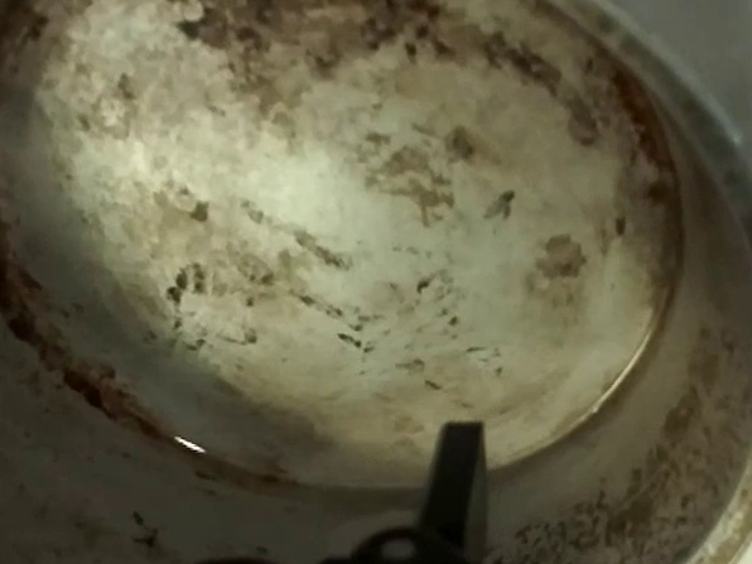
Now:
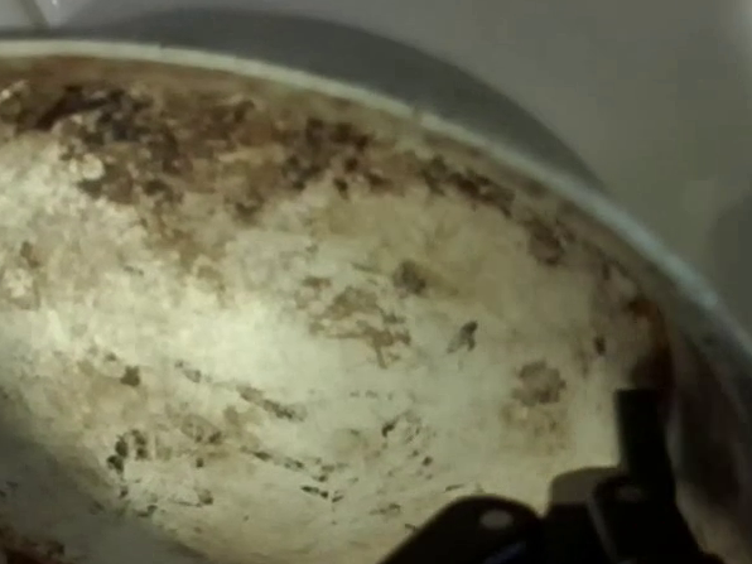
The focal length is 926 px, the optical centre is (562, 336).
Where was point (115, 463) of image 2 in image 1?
[173, 294]
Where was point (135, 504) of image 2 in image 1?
[186, 336]
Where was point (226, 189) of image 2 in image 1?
[309, 43]
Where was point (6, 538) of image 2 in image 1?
[66, 357]
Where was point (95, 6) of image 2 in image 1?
out of view
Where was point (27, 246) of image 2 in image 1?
[124, 78]
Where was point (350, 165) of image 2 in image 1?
[420, 32]
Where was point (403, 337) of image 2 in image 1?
[447, 199]
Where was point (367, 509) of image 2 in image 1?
[394, 362]
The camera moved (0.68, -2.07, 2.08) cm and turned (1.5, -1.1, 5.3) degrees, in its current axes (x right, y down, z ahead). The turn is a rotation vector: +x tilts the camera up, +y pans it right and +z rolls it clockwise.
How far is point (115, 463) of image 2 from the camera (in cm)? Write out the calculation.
In image 1: (173, 294)
Lens distortion: small
Without the rotation = (173, 294) rotated by (-1.5, 1.1, -5.3) degrees = (193, 353)
Disparity in y = 353 - 463 = -110 px
Pixels from centre = 353 - 336 = 17 px
Depth = (focal length × move down - pixels from centre × move ahead) / disparity = (926 × (-2.07) - 17 × 2.08) / (-110) = (-1916.82 - 35.36) / (-110) = -1952.18 / (-110) = 17.7 cm
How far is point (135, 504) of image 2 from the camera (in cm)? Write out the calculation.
In image 1: (186, 336)
Lens distortion: small
Without the rotation = (186, 336) rotated by (-1.5, 1.1, -5.3) degrees = (209, 394)
Disparity in y = 394 - 504 = -110 px
Pixels from centre = 394 - 336 = 58 px
Depth = (focal length × move down - pixels from centre × move ahead) / disparity = (926 × (-2.07) - 58 × 2.08) / (-110) = (-1916.82 - 120.64) / (-110) = -2037.46 / (-110) = 18.5 cm
